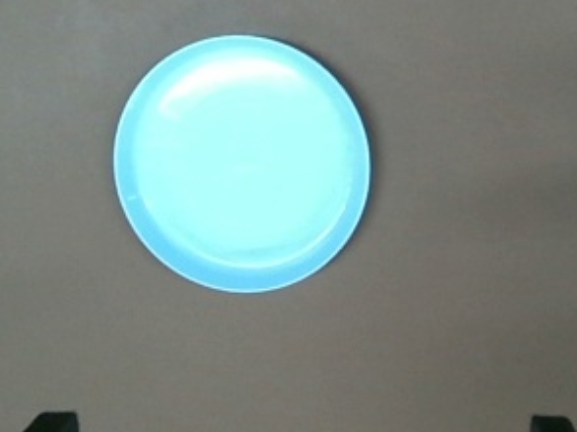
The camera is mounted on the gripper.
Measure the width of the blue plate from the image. about 18.7 centimetres
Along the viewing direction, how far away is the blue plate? about 55.8 centimetres
